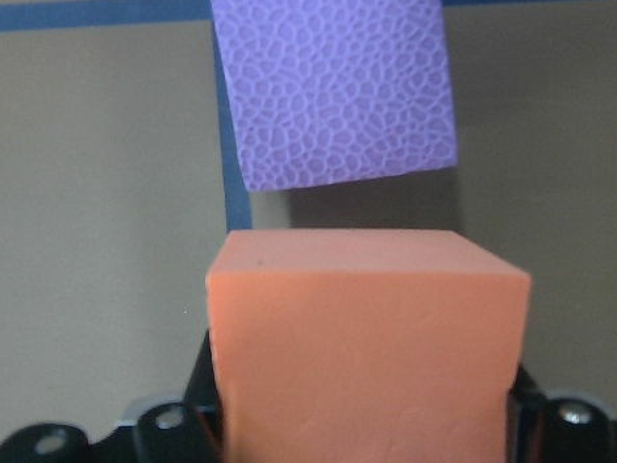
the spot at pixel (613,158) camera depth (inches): 8.7
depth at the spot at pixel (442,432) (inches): 4.8
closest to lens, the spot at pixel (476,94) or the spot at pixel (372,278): spot at pixel (372,278)
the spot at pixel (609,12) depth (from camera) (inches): 8.2
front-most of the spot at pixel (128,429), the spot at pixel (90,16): spot at pixel (128,429)
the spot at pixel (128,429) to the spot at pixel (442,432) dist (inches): 2.3
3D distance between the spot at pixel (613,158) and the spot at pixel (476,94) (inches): 2.2
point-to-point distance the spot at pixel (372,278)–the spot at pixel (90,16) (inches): 6.5
